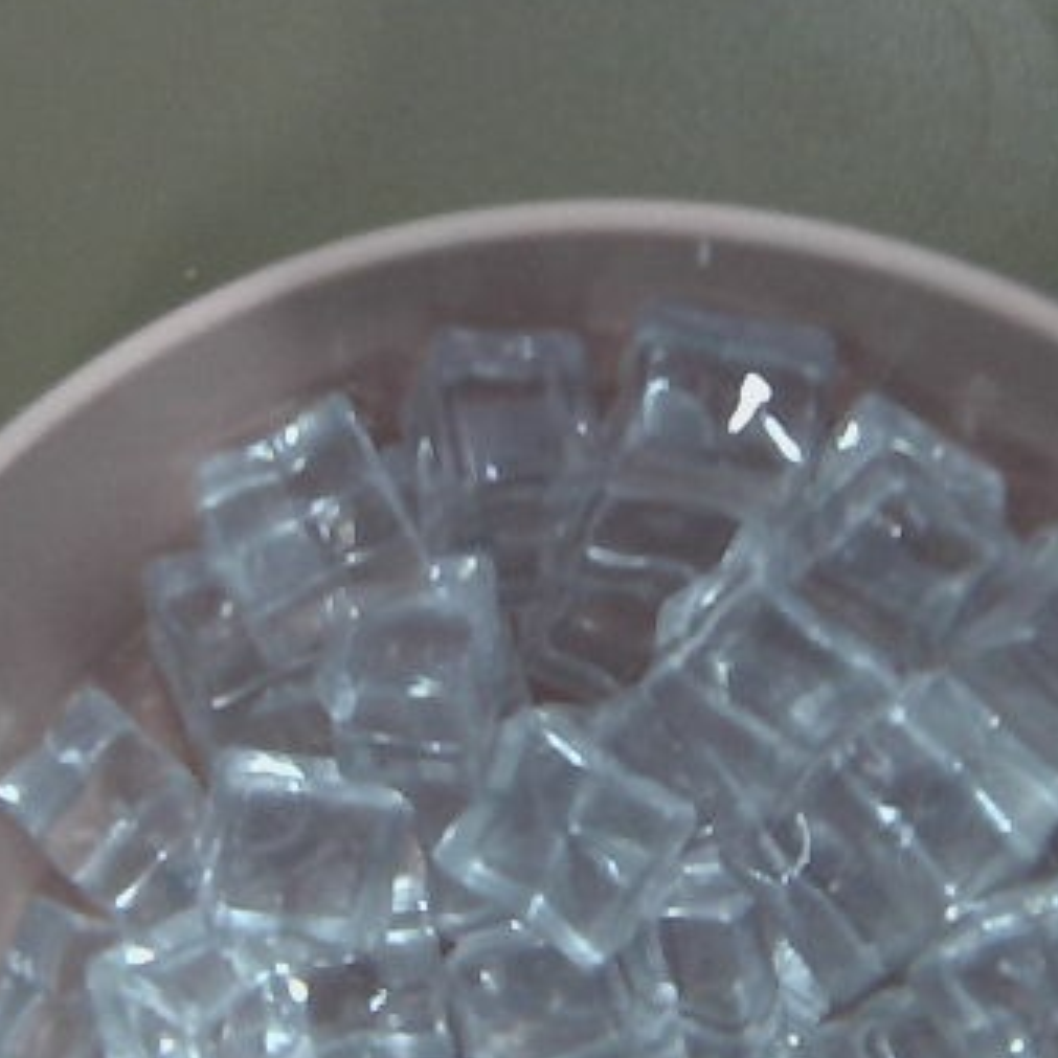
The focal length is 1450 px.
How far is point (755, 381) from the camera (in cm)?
17.3
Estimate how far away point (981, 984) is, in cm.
17.2
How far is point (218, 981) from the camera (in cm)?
18.9
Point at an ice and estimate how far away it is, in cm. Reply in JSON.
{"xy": [108, 802], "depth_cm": 19.3}
